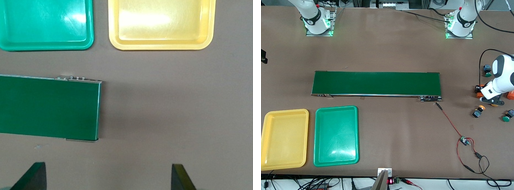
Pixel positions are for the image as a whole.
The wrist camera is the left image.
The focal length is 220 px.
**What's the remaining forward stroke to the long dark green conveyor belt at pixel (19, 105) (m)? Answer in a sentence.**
Only counting the approach direction, the long dark green conveyor belt at pixel (19, 105) is forward of the fingertip plane by 0.368 meters.

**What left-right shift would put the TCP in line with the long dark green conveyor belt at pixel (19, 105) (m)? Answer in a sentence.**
Measured left/right from the fingertips, the long dark green conveyor belt at pixel (19, 105) sits 0.248 meters to the left.

